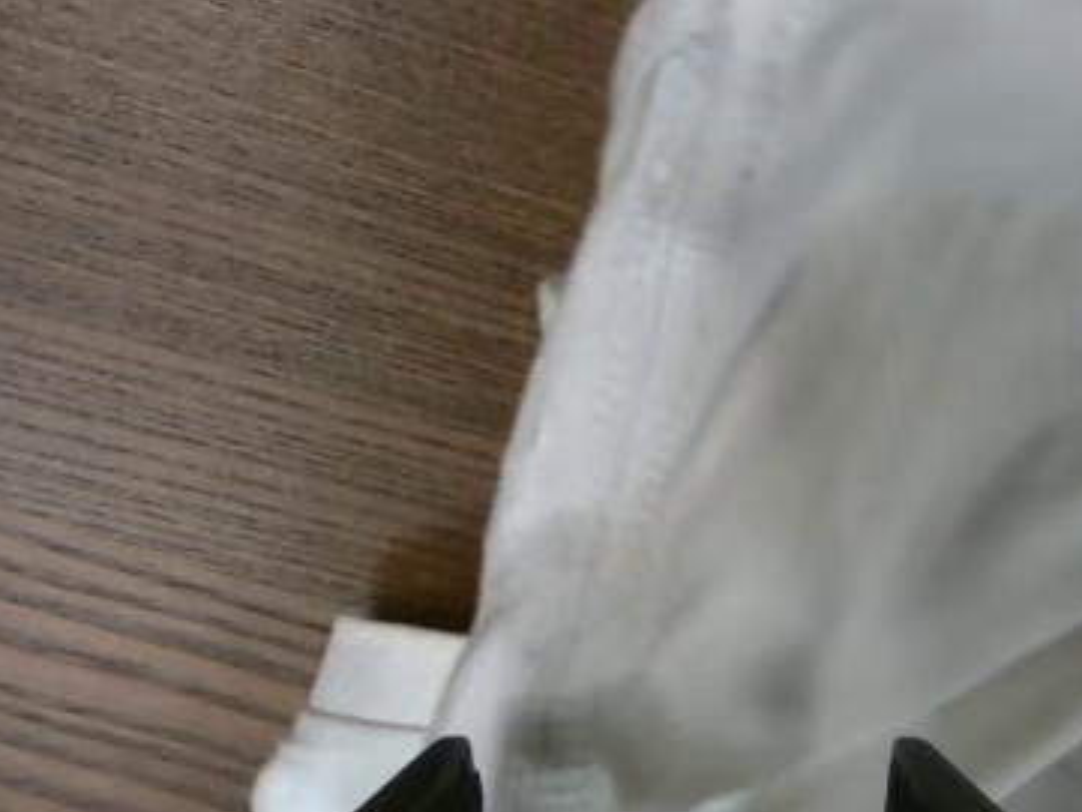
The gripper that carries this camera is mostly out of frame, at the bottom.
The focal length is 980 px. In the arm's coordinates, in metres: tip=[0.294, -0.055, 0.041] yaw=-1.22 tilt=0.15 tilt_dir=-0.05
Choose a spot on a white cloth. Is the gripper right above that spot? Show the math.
White cloth: at (1080, 453)
Spot straight below the gripper: (665, 572)
Offset right in the picture ≈ 0.061 m
Offset up in the picture ≈ 0.017 m
Picture right, in the arm's axes = (cos(yaw), sin(yaw)) = (cos(-1.22), sin(-1.22)) = (0.344, -0.939)
Picture up, in the arm's axes = (-sin(yaw), cos(yaw)) = (0.939, 0.344)
Move = offset right × picture right + offset up × picture up = 0.061 × (0.344, -0.939) + 0.017 × (0.939, 0.344) = (0.037, -0.051) m
New position = tip + move = (0.294, -0.055) + (0.037, -0.051) = (0.331, -0.106) m
Distance to move = √(0.037² + (-0.051)²) = 0.063 m
Lined up (within 0.02 m)? 0.063 ≥ 0.02, so no
